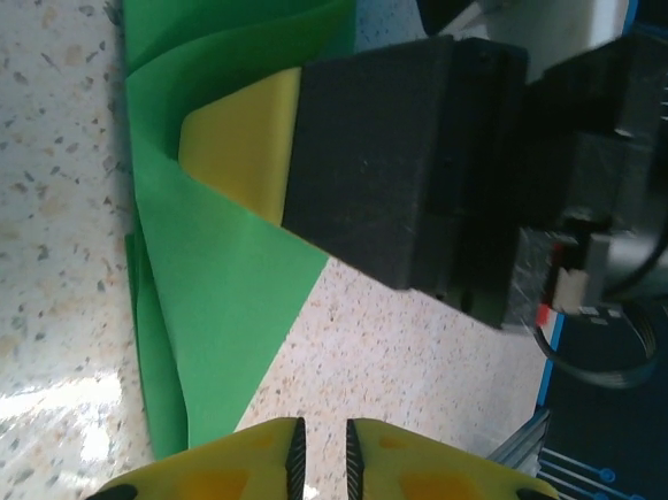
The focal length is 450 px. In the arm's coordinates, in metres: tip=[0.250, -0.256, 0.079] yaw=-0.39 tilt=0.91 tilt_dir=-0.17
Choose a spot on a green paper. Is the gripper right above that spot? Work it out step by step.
Green paper: at (216, 299)
Spot straight below the gripper: (150, 346)
Gap right in the picture ≈ 0.024 m
Gap up in the picture ≈ 0.009 m
Picture right, in the arm's axes = (cos(yaw), sin(yaw)) = (cos(-0.39), sin(-0.39)) = (0.925, -0.380)
Picture up, in the arm's axes = (-sin(yaw), cos(yaw)) = (0.380, 0.925)
Move = gap right · picture right + gap up · picture up = 0.024 · (0.925, -0.380) + 0.009 · (0.380, 0.925) = (0.026, -0.001) m
Goal = tip + move = (0.250, -0.256) + (0.026, -0.001) = (0.276, -0.257) m
Distance to move = √(0.026² + (-0.001)²) = 0.026 m
Lined up (within 0.02 m)? 0.026 ≥ 0.02, so no
